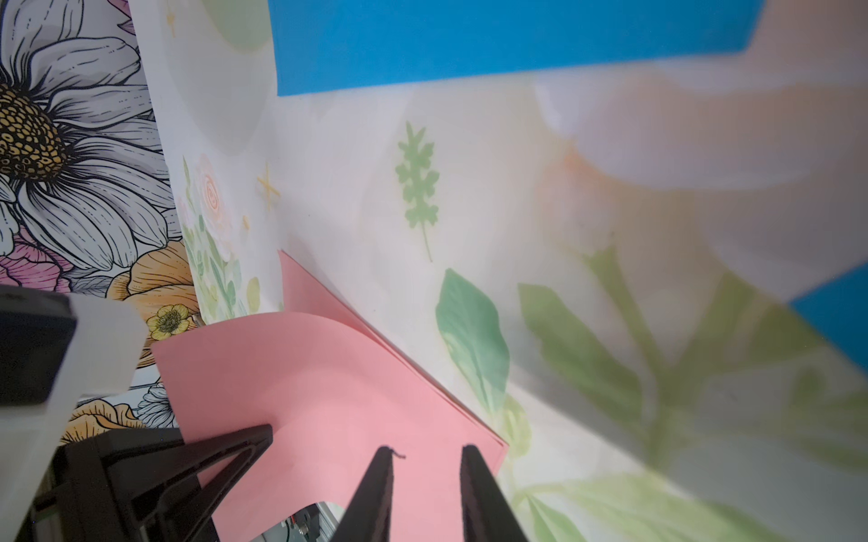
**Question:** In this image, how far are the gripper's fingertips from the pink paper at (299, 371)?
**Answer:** 0.137 m

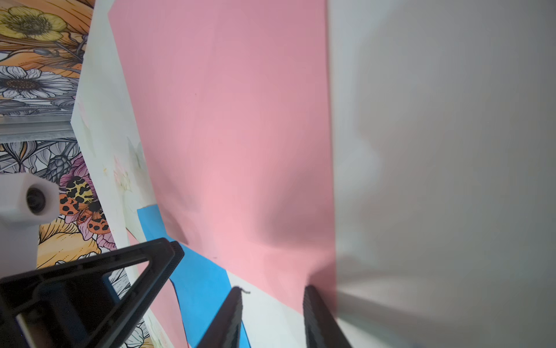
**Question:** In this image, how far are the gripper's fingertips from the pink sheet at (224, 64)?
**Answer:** 0.100 m

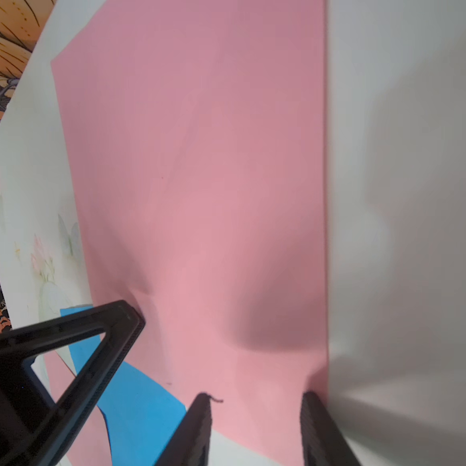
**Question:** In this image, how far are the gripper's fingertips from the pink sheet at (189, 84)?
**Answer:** 0.113 m

